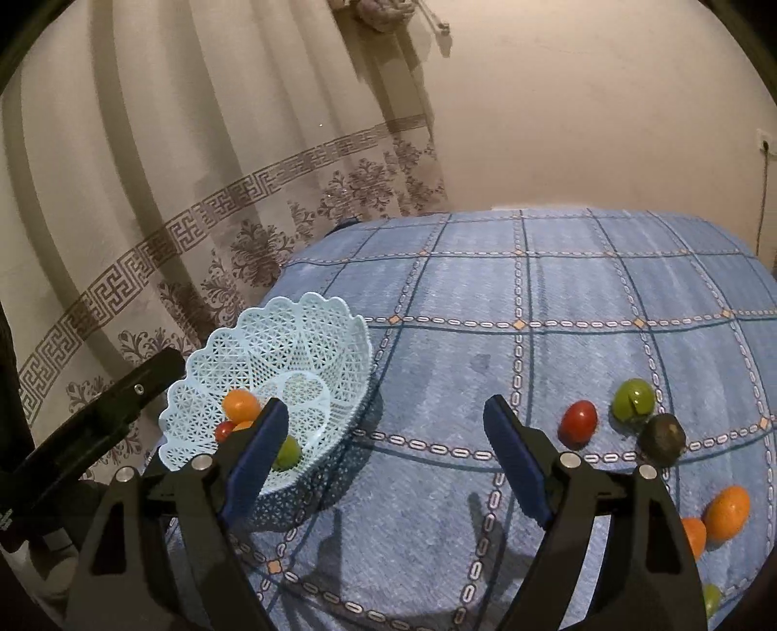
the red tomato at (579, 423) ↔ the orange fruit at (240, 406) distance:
27 centimeters
